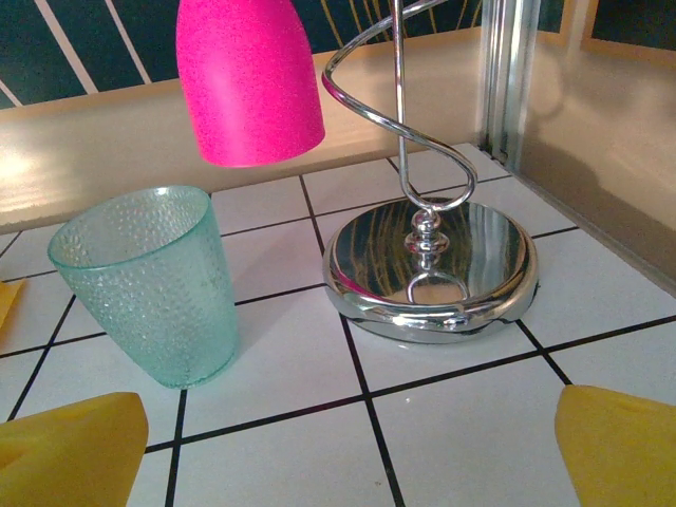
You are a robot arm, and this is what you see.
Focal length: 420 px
In order to align with the pale teal cup @ x=149, y=286, should the arm translate left or right?
left
Are my finger tips less than 500 mm off from the chrome stand @ x=428, y=265? Return a boolean.
true
How far forward of the tool tip is the pale teal cup @ x=149, y=286, along the tool axis, in mm? Just the number.
90
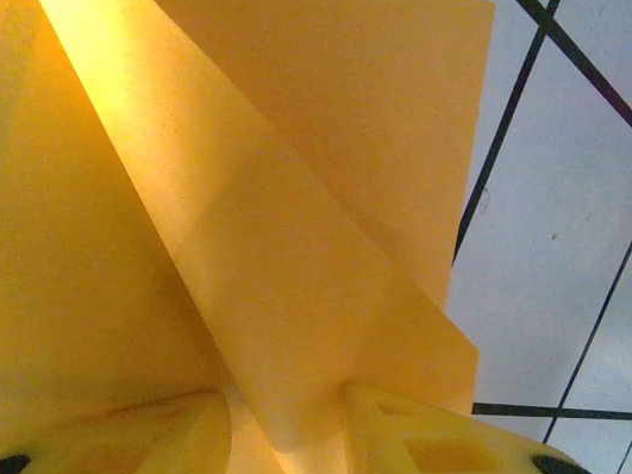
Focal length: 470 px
Are my finger tips less than 70 mm off from the paper @ x=245, y=182? Return a boolean.
true
